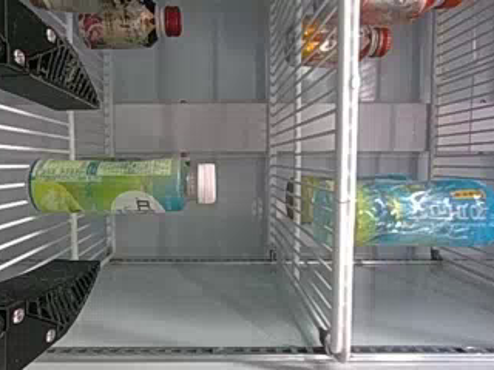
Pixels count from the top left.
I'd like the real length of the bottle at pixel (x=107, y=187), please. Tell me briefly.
Measured end to end, the bottle at pixel (x=107, y=187) is approximately 0.177 metres.
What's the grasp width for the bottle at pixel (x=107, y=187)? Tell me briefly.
The estimated width of the bottle at pixel (x=107, y=187) is 0.052 metres.
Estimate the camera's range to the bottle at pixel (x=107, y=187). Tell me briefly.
In camera coordinates, the bottle at pixel (x=107, y=187) has a depth of 0.316 metres.
